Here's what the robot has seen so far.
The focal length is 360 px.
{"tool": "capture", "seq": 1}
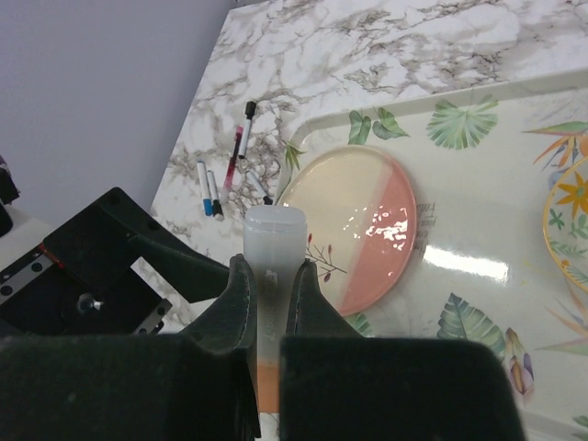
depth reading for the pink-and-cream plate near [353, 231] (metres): 0.420
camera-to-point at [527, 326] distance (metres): 0.300
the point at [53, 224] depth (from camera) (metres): 0.690
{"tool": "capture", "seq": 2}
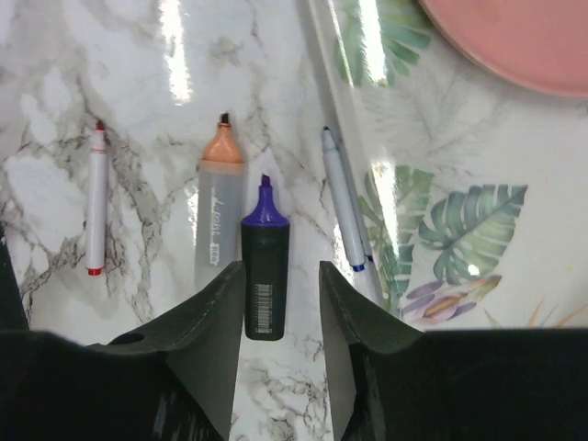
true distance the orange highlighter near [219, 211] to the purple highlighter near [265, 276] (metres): 0.045
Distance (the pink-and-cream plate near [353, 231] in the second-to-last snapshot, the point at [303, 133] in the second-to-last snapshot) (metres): 0.183
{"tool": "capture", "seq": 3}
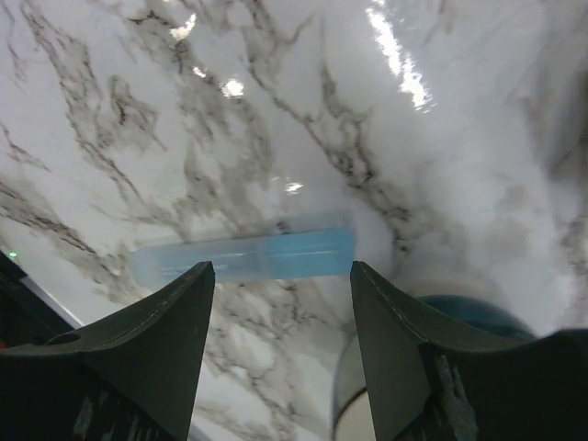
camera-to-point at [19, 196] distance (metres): 0.187
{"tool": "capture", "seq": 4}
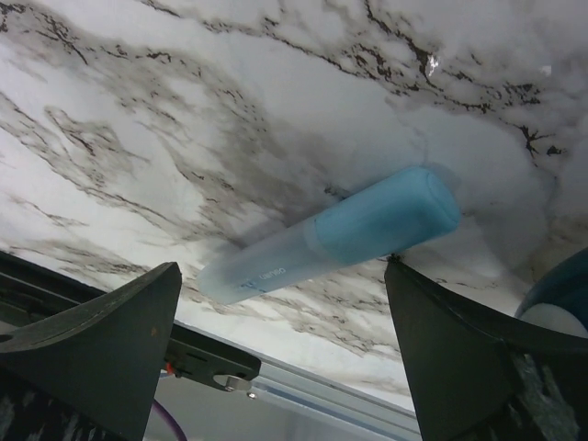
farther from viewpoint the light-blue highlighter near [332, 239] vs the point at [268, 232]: point at [268, 232]
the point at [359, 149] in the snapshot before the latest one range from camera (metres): 0.163
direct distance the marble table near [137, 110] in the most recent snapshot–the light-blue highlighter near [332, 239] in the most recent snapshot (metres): 0.075
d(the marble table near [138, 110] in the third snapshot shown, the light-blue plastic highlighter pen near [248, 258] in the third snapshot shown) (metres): 0.084
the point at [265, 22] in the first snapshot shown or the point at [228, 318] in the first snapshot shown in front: point at [228, 318] in the first snapshot shown
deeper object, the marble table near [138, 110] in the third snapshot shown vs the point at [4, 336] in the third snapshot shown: point at [4, 336] in the third snapshot shown
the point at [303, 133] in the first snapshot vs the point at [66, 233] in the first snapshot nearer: point at [66, 233] in the first snapshot
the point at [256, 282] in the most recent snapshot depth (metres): 0.147
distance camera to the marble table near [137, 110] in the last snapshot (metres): 0.115
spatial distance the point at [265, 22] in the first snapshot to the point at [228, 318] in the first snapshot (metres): 0.720
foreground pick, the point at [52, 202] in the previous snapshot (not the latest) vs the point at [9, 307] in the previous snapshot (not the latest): point at [52, 202] in the previous snapshot (not the latest)
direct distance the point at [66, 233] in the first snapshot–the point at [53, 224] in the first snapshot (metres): 0.565
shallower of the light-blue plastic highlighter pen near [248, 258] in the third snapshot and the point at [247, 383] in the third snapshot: light-blue plastic highlighter pen near [248, 258] in the third snapshot
